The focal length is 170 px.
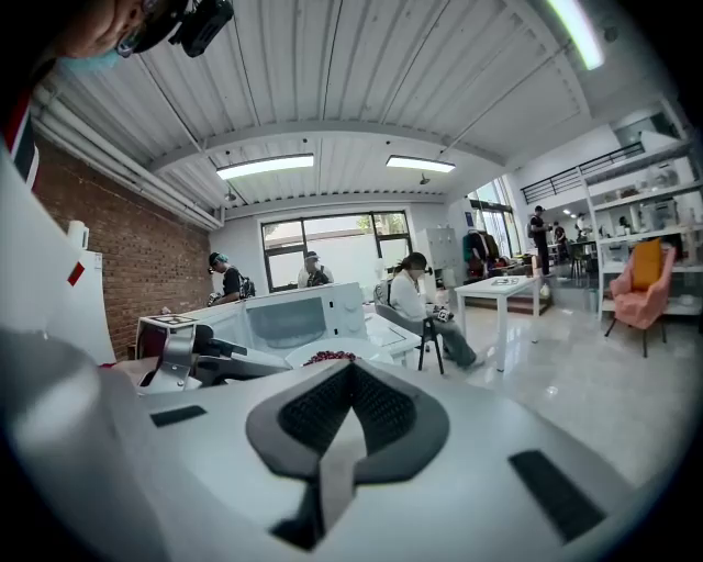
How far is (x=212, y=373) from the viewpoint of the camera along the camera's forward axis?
108 millimetres

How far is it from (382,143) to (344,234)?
180.4 centimetres

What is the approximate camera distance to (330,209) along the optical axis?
9.909 ft

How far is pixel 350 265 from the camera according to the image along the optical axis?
3.255 meters

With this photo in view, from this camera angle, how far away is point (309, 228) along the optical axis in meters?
3.125

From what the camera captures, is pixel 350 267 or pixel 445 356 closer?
pixel 445 356

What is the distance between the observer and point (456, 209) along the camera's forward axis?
3.334 meters

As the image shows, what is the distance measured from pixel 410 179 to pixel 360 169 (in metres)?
0.983

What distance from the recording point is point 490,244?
9.723ft

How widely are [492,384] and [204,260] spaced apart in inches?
156.79

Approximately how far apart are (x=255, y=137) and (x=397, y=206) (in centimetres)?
280.4

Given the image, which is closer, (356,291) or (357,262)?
(356,291)

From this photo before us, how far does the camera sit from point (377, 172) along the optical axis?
94.27 inches

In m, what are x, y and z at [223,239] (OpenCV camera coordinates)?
(-2.408, -0.700, 2.622)

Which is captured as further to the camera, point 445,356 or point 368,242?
point 368,242

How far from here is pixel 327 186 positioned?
2613 mm

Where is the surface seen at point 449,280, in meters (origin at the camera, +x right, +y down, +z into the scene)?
(1.731, 0.059, 2.693)

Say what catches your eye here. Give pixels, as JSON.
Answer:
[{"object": "beans", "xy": [331, 357]}]
